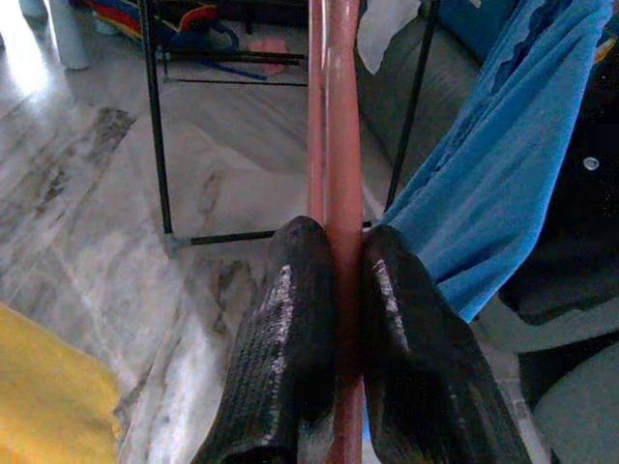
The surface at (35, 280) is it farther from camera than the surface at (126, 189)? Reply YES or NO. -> NO
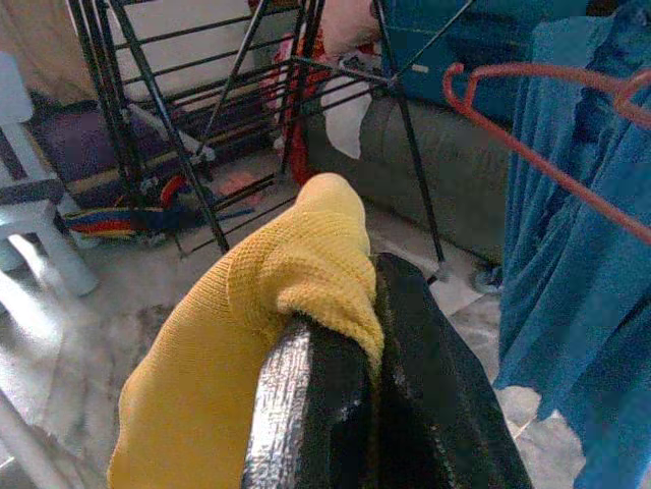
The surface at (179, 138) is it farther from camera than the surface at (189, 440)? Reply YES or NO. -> YES
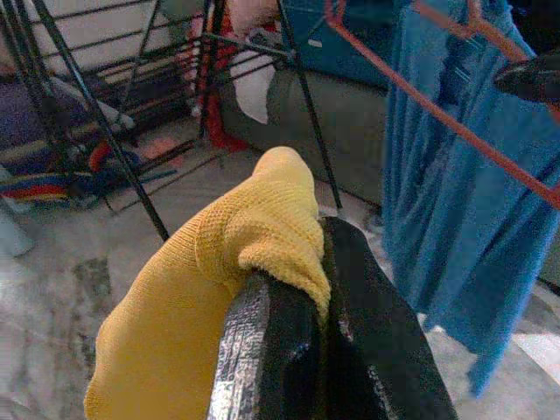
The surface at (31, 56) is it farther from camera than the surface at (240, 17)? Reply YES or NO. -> NO
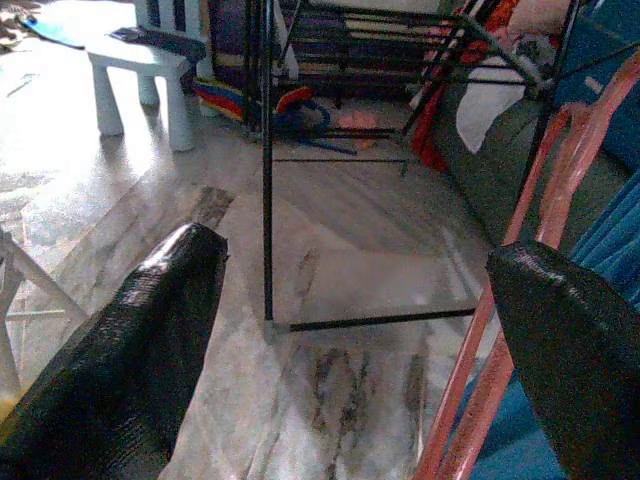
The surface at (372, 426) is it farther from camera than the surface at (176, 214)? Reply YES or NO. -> NO
